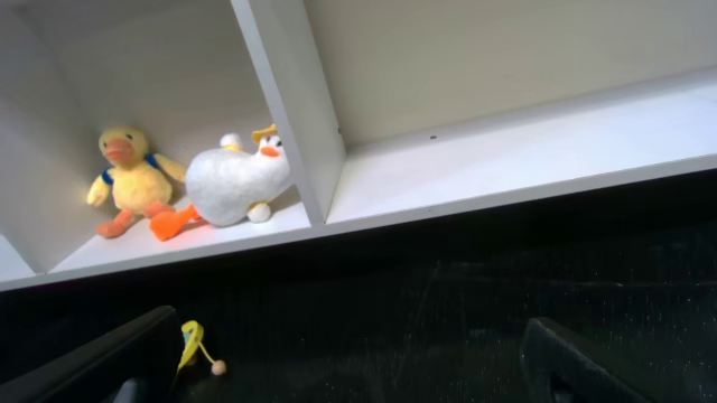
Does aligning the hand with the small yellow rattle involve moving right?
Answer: nope
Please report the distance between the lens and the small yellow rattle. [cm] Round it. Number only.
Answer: 33
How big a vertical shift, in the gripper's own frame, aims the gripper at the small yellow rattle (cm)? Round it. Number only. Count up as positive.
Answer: -19
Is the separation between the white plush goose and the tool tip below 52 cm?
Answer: yep
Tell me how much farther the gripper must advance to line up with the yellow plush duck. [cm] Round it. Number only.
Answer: 32
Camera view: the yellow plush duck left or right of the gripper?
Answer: left
